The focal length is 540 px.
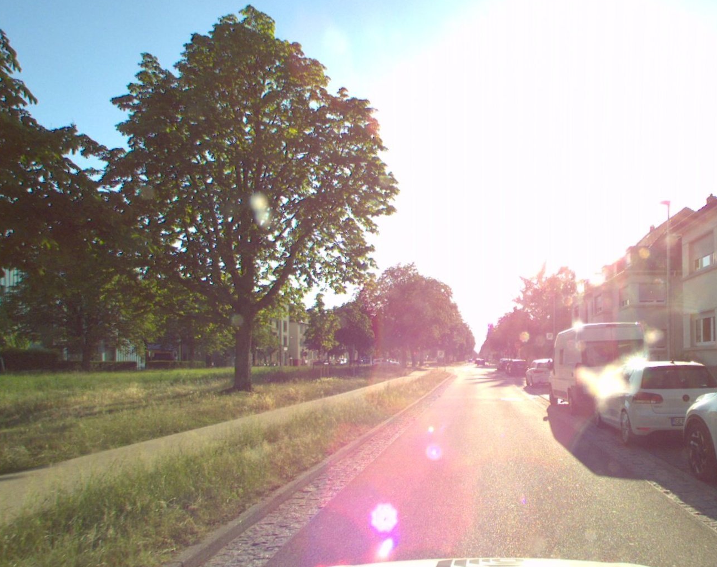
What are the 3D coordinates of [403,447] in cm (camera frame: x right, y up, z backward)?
(79, -273, -890)

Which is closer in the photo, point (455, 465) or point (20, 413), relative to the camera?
point (455, 465)

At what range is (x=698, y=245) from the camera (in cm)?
2044

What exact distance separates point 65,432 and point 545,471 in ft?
25.1

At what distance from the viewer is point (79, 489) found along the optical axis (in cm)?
544

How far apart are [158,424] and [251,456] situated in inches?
185

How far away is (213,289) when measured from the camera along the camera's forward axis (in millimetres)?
18640

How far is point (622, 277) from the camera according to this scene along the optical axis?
34.2 metres

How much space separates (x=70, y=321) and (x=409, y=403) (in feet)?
134

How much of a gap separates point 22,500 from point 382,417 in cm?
838

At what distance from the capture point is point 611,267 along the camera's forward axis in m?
42.8

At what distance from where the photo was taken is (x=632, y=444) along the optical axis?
814 centimetres

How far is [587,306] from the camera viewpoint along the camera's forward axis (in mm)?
46140

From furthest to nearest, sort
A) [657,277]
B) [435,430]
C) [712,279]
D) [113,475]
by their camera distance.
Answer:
[657,277] → [712,279] → [435,430] → [113,475]

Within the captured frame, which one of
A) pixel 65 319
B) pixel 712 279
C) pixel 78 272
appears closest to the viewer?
pixel 78 272

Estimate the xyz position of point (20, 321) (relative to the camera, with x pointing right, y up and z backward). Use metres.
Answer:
(-24.03, -3.18, -45.97)

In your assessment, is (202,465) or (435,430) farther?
(435,430)

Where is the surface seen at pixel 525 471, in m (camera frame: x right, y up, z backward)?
(2.10, -2.33, -6.30)

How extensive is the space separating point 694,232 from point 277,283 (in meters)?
16.8

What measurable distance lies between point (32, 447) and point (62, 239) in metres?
3.18

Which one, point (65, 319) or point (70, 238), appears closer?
point (70, 238)

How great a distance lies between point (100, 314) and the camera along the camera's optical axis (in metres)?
46.9

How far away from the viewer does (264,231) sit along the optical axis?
628 inches
